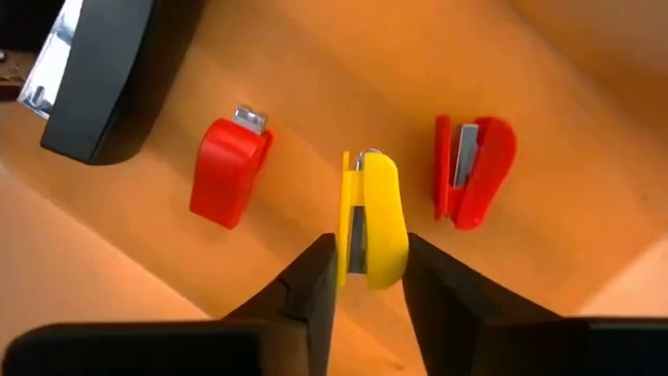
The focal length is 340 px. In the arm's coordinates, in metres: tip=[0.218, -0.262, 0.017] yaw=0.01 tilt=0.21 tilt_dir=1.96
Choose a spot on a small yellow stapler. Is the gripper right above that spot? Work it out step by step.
Small yellow stapler: at (373, 214)
Where the gripper would land: (373, 246)
Gap right in the image ≈ -0.001 m
Gap up in the image ≈ 0.013 m
Image right, in the arm's axes = (cos(yaw), sin(yaw)) = (cos(0.01), sin(0.01)) = (1.000, 0.010)
Image up, in the arm's axes = (-sin(yaw), cos(yaw)) = (-0.010, 1.000)
Move = gap right × image right + gap up × image up = -0.001 × (1.000, 0.010) + 0.013 × (-0.010, 1.000) = (-0.001, 0.013) m
Goal = tip + move = (0.218, -0.262) + (-0.001, 0.013) = (0.217, -0.249) m
Distance to move = √((-0.001)² + 0.013²) = 0.013 m
Lined up (within 0.02 m)? 0.013 < 0.02, so yes
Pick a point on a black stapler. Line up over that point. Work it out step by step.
Black stapler: at (94, 73)
Where the gripper would land: (373, 246)
Gap right in the image ≈ -0.085 m
Gap up in the image ≈ 0.054 m
Image right, in the arm's axes = (cos(yaw), sin(yaw)) = (cos(0.01), sin(0.01)) = (1.000, 0.010)
Image up, in the arm's axes = (-sin(yaw), cos(yaw)) = (-0.010, 1.000)
Move = gap right × image right + gap up × image up = -0.085 × (1.000, 0.010) + 0.054 × (-0.010, 1.000) = (-0.086, 0.053) m
Goal = tip + move = (0.218, -0.262) + (-0.086, 0.053) = (0.132, -0.209) m
Distance to move = √((-0.086)² + 0.053²) = 0.101 m
Already lined up (within 0.02 m)? 0.101 ≥ 0.02, so no
